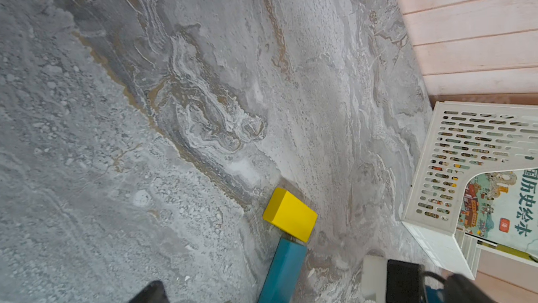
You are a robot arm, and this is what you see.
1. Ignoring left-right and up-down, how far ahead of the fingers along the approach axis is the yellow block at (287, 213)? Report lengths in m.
About 0.14m, forward only.
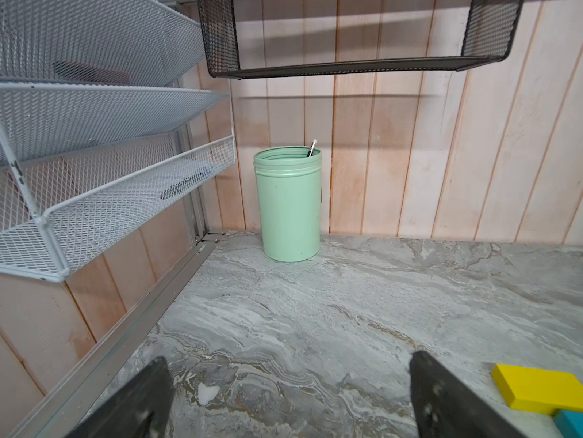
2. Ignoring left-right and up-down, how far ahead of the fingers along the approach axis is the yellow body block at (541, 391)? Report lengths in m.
About 0.06m, forward only.
